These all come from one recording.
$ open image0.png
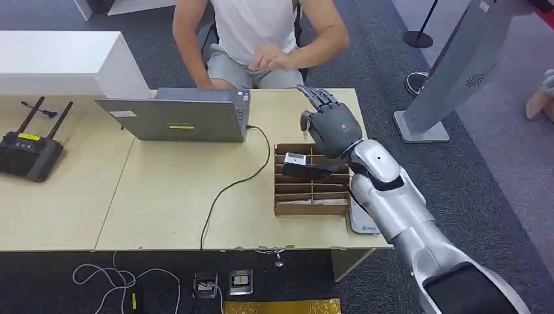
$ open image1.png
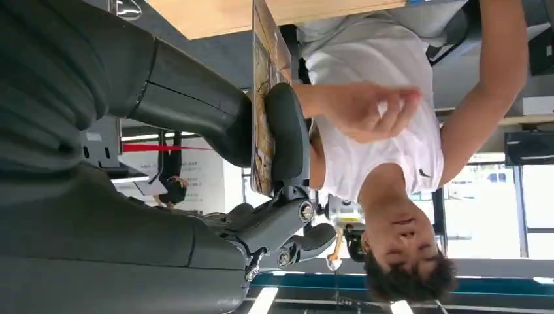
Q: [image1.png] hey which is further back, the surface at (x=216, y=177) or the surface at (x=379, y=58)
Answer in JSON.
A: {"value": "surface at (x=216, y=177)"}
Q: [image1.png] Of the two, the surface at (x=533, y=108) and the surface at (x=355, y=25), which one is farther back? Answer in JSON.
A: {"value": "surface at (x=533, y=108)"}
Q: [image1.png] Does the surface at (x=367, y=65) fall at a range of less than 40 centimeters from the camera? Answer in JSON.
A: {"value": false}
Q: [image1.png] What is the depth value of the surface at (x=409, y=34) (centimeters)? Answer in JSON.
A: {"value_cm": 81.3}
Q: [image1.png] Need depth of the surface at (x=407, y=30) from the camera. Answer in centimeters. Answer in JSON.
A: {"value_cm": 81.2}
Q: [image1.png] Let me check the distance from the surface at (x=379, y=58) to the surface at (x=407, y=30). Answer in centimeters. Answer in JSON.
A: {"value_cm": 13.4}
